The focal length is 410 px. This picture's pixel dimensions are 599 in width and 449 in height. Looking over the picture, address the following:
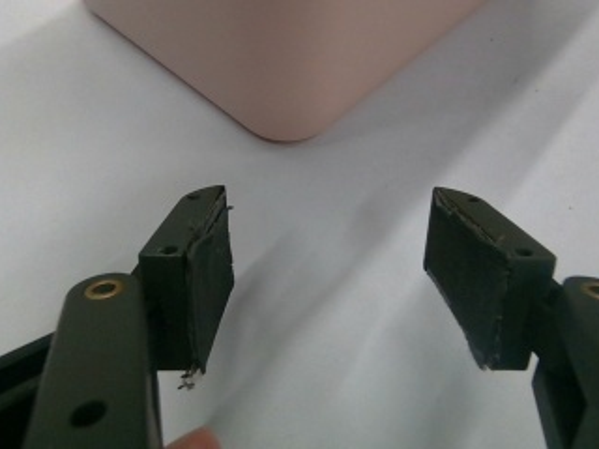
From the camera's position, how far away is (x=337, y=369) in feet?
0.361

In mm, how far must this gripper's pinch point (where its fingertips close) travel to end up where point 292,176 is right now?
38

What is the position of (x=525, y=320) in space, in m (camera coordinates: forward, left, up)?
(0.076, -0.043, -0.018)

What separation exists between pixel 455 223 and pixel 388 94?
93 millimetres

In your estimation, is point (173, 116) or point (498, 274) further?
point (173, 116)

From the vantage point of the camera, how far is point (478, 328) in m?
0.083

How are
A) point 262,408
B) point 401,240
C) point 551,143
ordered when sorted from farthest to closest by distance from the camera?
point 551,143 > point 401,240 > point 262,408

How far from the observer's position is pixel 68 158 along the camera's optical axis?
144mm

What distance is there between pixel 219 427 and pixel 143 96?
0.410 ft

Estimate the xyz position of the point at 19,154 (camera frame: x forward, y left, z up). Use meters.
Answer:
(0.144, 0.099, 0.025)

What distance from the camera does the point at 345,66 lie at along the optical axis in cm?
13.0

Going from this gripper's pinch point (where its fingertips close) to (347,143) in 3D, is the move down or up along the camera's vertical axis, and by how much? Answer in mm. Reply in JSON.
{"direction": "up", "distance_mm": 26}

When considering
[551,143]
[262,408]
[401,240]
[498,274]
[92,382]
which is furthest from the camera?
[551,143]

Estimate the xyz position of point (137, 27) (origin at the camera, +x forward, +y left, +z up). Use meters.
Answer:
(0.160, 0.064, 0.078)

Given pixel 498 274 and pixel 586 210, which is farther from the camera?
pixel 586 210

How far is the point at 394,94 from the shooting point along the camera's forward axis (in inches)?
6.55

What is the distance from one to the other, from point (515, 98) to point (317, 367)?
0.138 metres

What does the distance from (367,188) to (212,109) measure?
6.8cm

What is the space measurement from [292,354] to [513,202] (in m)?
0.093

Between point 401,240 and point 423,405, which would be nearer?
point 423,405

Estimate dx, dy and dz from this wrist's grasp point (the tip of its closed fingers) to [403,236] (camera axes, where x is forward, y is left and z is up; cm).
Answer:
(2.4, -2.8, -0.9)

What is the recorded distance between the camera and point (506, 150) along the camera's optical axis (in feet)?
0.502

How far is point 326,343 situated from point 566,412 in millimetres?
61

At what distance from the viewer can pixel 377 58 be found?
0.474 feet

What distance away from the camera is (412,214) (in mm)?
137

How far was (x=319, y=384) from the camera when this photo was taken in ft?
0.354

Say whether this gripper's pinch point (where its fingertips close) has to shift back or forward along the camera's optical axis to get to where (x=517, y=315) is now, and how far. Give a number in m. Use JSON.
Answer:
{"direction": "back", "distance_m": 0.032}
